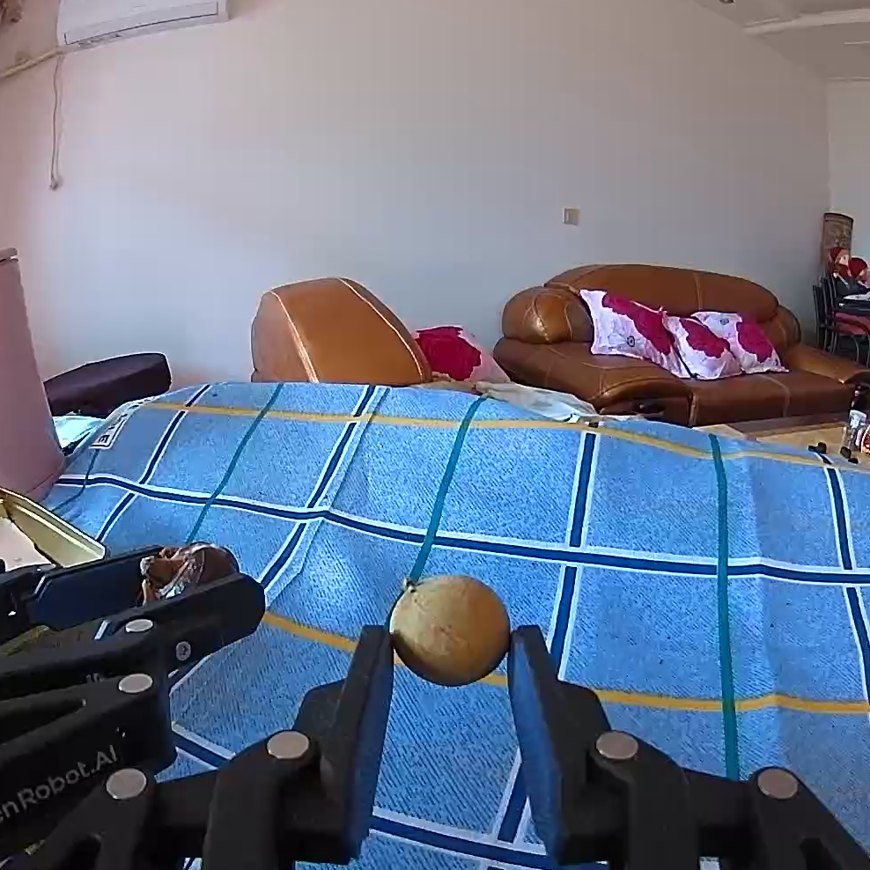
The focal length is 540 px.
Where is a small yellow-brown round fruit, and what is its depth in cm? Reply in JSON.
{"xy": [451, 630], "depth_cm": 11.4}
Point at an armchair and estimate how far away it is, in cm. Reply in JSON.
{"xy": [335, 333], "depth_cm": 124.7}
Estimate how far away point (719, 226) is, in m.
2.802
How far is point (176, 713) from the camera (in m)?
0.198
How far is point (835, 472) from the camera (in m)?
0.264
